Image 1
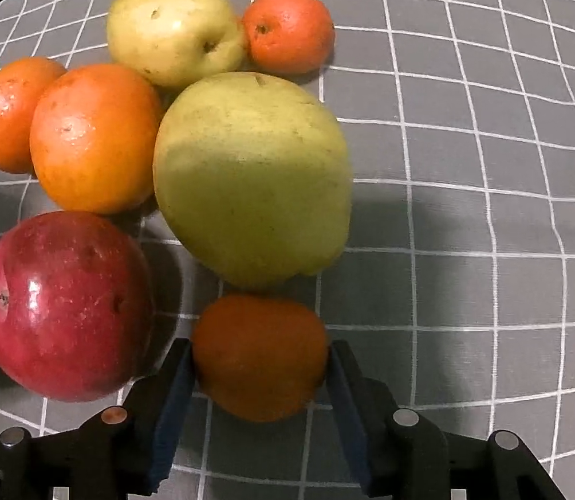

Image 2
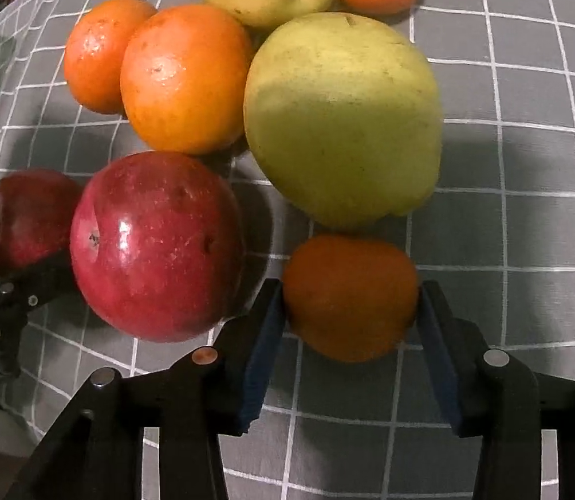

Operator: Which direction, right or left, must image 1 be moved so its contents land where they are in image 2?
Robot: right
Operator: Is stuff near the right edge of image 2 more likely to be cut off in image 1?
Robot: no
